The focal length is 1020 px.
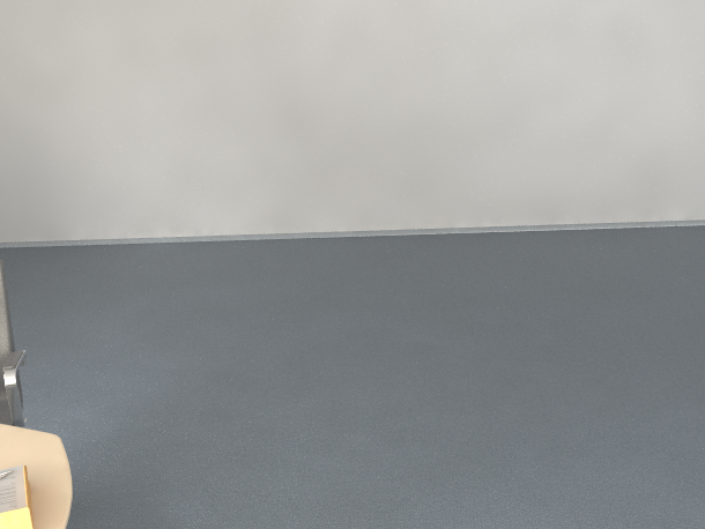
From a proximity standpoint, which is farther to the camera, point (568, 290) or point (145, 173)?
point (145, 173)

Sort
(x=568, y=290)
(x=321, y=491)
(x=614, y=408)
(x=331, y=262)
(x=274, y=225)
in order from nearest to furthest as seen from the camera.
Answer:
(x=321, y=491) → (x=614, y=408) → (x=568, y=290) → (x=331, y=262) → (x=274, y=225)

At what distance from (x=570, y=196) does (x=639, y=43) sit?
3.65ft

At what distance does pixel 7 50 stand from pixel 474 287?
3.46m

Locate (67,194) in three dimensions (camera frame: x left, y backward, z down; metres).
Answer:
(2.00, -7.14, -0.49)

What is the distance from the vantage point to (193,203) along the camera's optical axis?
23.4 ft

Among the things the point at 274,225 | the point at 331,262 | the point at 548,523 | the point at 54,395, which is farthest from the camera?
the point at 274,225

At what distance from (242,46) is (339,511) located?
361 cm

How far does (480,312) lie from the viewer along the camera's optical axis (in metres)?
5.89

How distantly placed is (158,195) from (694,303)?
3595 millimetres

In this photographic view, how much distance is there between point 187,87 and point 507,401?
10.6 feet

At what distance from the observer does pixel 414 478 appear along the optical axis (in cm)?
435

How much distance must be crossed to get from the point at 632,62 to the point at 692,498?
3.45m

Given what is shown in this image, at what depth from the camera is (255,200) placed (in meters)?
7.12

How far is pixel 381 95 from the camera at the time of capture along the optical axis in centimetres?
683

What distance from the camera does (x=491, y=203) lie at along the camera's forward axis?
23.3 feet

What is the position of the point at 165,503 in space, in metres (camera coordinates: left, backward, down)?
(0.78, -4.26, 0.99)

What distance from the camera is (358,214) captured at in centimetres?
714

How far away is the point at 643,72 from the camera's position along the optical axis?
673 cm

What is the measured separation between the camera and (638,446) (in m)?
4.51

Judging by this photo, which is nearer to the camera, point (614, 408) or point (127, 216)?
point (614, 408)

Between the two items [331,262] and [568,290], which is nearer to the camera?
[568,290]

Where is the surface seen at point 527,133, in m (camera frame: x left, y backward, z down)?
(-1.18, -6.90, -0.88)
